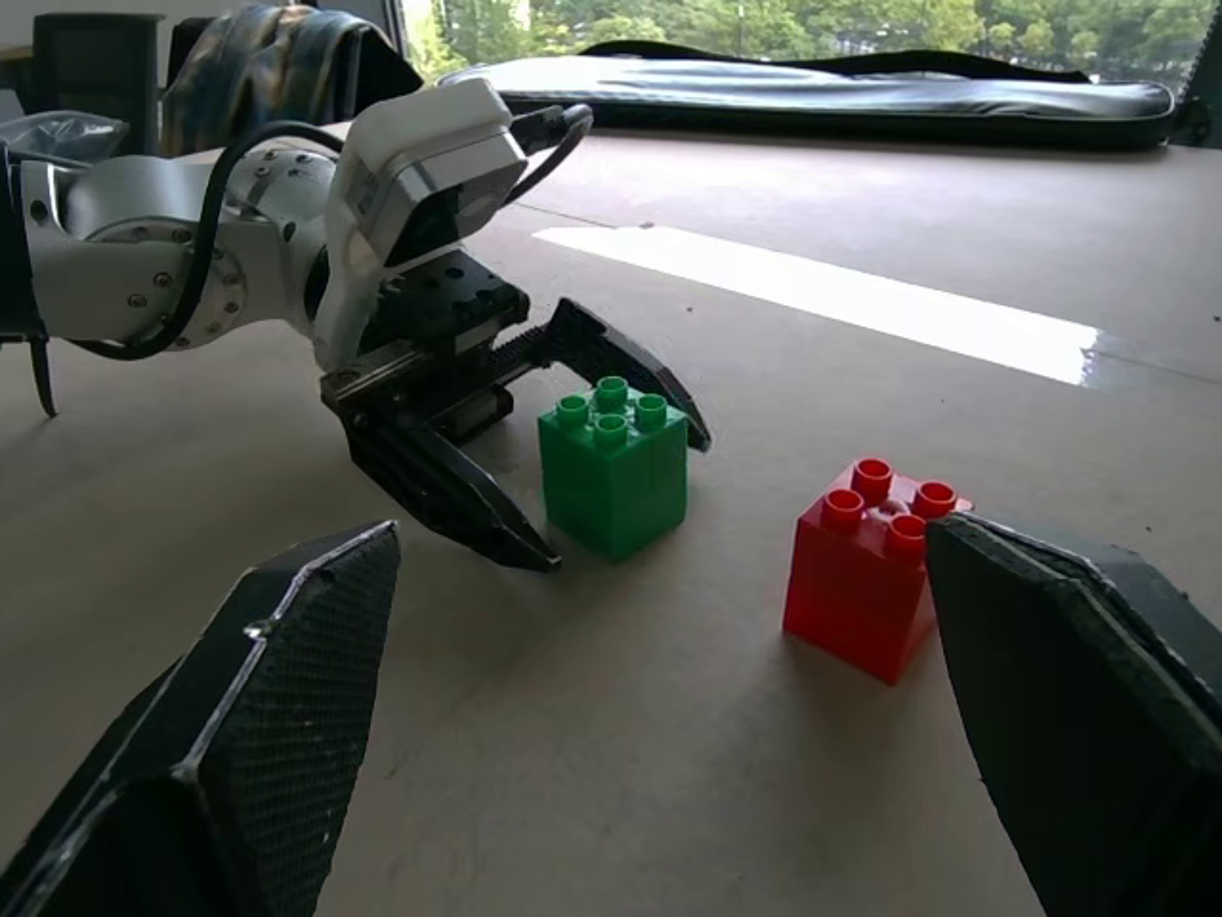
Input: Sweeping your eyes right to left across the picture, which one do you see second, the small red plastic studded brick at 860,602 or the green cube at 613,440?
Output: the green cube
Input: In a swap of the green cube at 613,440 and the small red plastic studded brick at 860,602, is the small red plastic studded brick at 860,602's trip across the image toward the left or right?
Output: left
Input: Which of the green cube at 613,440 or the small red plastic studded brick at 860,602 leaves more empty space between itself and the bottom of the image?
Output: the green cube
